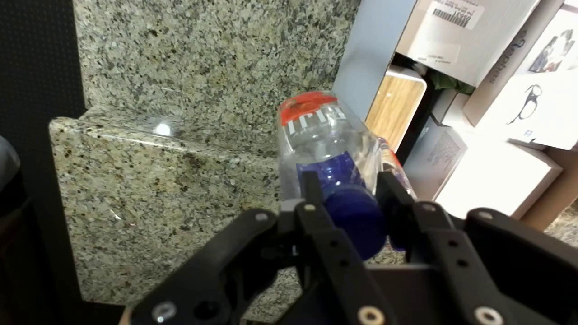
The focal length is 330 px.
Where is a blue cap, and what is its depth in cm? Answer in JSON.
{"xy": [352, 206], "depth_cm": 14.5}
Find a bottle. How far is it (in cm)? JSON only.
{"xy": [330, 146], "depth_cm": 19.2}
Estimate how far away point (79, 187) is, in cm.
60.9
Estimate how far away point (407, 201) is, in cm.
13.7
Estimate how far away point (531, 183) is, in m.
0.481
